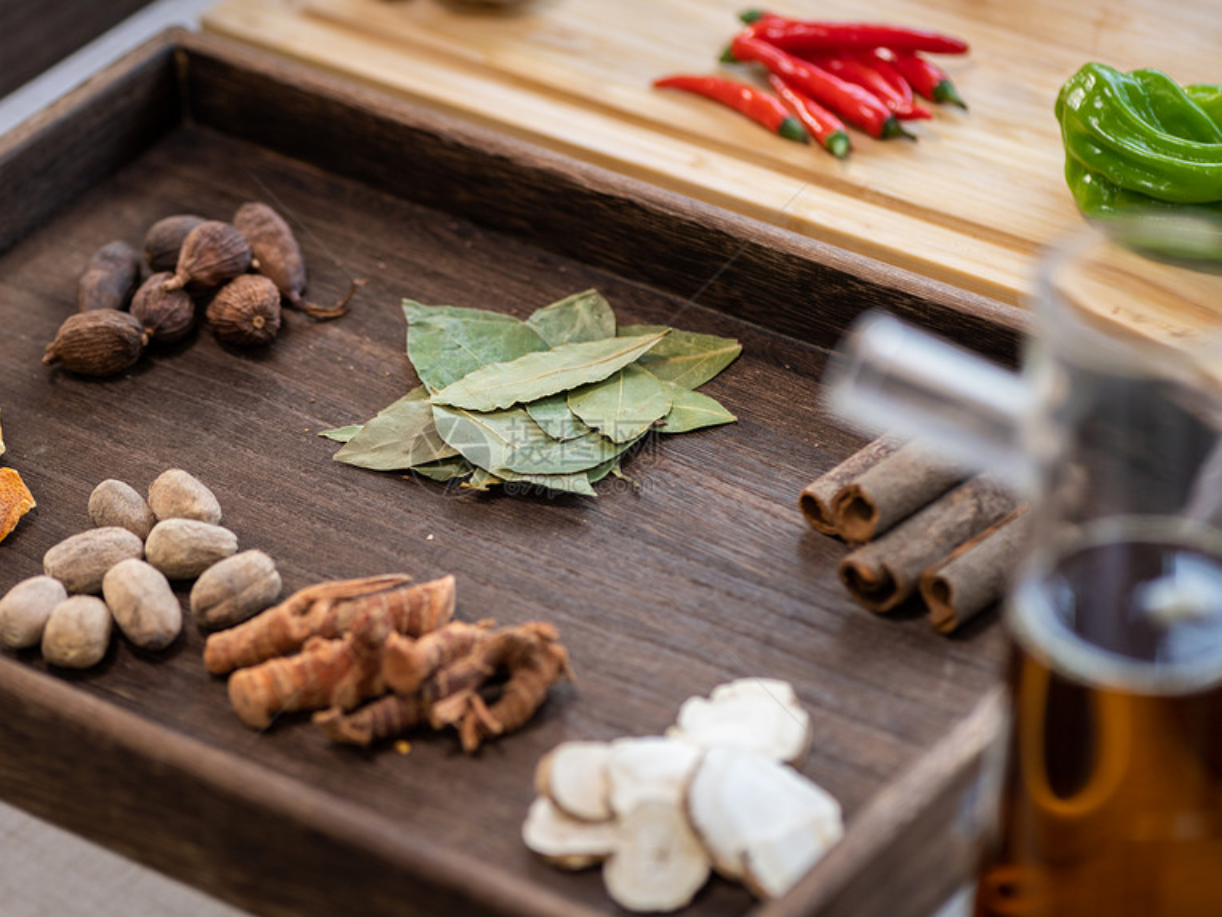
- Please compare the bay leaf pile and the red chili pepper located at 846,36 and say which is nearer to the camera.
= bay leaf pile
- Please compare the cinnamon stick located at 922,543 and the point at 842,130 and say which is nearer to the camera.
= cinnamon stick located at 922,543
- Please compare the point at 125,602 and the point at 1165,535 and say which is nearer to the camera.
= point at 1165,535
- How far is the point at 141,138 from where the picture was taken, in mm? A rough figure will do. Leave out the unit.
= 869
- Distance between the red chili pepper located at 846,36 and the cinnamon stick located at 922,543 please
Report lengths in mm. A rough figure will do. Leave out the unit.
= 286
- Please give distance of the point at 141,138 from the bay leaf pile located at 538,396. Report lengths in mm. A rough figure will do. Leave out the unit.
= 215
